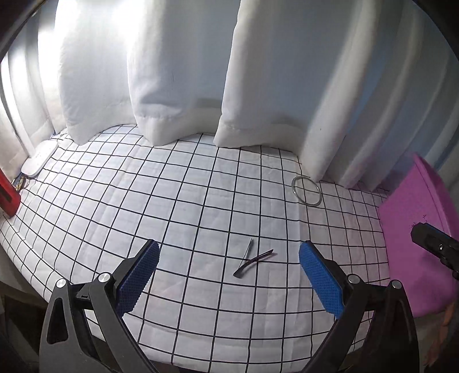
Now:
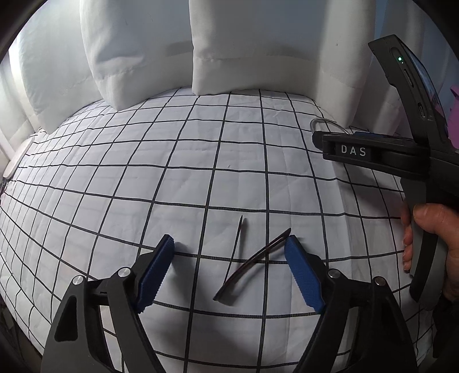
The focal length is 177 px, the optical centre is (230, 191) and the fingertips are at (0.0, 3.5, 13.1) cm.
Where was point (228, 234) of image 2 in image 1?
[240, 246]
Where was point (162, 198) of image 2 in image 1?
[204, 225]
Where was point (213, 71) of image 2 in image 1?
[232, 135]
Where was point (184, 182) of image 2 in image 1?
[216, 217]
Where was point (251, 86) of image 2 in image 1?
[256, 144]
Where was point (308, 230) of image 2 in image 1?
[278, 248]
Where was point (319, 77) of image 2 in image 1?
[305, 146]
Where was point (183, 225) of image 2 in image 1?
[216, 240]
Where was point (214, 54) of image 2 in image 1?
[236, 125]
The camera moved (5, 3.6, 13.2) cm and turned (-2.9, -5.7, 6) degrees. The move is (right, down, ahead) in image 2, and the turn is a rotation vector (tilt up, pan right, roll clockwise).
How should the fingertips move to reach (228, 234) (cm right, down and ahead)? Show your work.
In image 1: (240, 246)
Lens distortion: small
Corrected for the turn = (240, 246) rotated by (2.9, 5.7, -6) degrees = (263, 235)
Shift in x = 263 − 228 = 35 px
Pixels from centre = 263 − 230 = 33 px
Depth = (focal length × move right − pixels from centre × move ahead) ÷ shift = (177 × 5 − 33 × 13.2) ÷ 35 = (885 − 435.6) ÷ 35 = 449.4 ÷ 35 = 12.8 cm
Right of the camera = (x − centre x) × depth ÷ focal length = (228 − 230) × 12.8 ÷ 177 = -0.1 cm
Down from the camera = (y − centre y) × depth ÷ focal length = (234 − 191) × 12.8 ÷ 177 = 3.1 cm
From the fingertips = (right, down, depth) − fingertips = (-0.1, 3.1, 12.8) − (0.0, 3.5, 13.1) = (-0.1, -0.4, -0.3) cm
Between the fingers? yes
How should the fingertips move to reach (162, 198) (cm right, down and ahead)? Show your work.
In image 1: (204, 225)
Lens distortion: small
Corrected for the turn = (204, 225) rotated by (2.9, 5.7, -6) degrees = (225, 217)
Shift in x = 225 − 162 = 63 px
Pixels from centre = 225 − 230 = -5 px
Depth = (focal length × move right − pixels from centre × move ahead) ÷ shift = (177 × 5 − (-5) × 13.2) ÷ 63 = (885 − (-66)) ÷ 63 = 951 ÷ 63 = 15.1 cm
Right of the camera ≈ -6.1 cm
Down from the camera ≈ 0.7 cm
From the fingertips = (right, down, depth) − fingertips = (-6.1, 0.7, 15.1) − (0.0, 3.5, 13.1) = (-6.1, -2.8, 2.0) cm
Between the fingers? no
